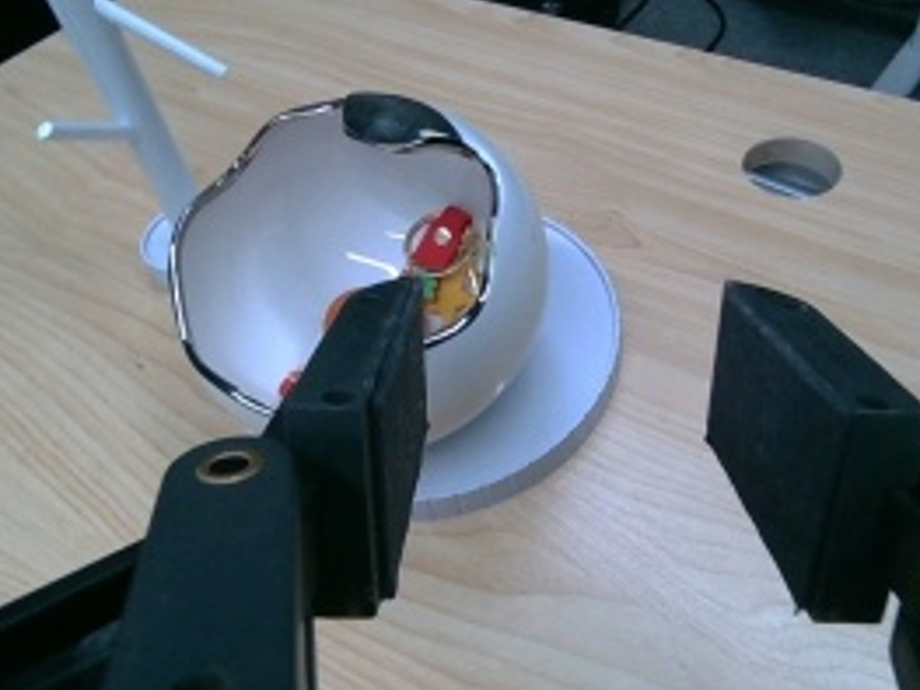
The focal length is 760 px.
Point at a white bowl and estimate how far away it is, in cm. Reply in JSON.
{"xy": [365, 169], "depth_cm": 31.6}
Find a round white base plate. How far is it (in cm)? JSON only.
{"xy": [487, 464], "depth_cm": 28.4}
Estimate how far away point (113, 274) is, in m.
0.398
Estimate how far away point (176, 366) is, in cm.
35.2
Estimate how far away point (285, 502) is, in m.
0.064
